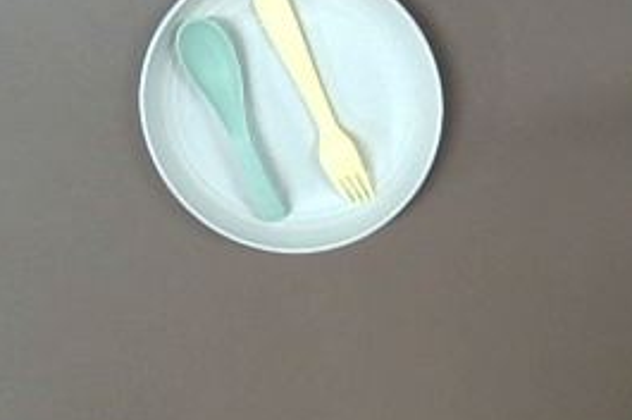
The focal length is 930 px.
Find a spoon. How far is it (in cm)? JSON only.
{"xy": [206, 51], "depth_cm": 60.7}
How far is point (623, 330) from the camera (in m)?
0.65
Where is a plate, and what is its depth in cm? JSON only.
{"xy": [375, 63], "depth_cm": 60.9}
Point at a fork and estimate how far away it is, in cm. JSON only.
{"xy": [344, 170], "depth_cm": 62.1}
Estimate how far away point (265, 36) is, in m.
0.61
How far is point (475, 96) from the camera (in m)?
0.61
